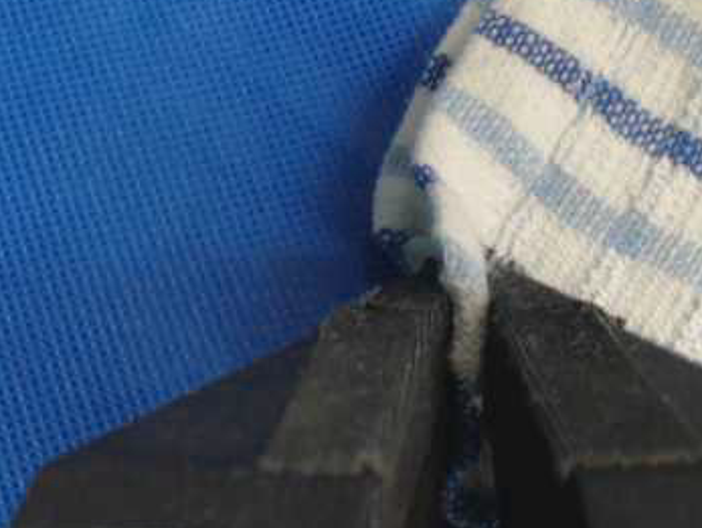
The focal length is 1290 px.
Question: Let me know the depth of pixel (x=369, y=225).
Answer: 171 millimetres or so.

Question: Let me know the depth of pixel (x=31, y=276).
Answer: 160 millimetres or so.

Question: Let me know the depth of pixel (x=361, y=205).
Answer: 168 millimetres or so.

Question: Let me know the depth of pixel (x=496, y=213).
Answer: 164 millimetres or so.

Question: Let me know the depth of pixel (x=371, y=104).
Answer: 167 millimetres or so.

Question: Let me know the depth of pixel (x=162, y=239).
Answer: 161 millimetres or so.

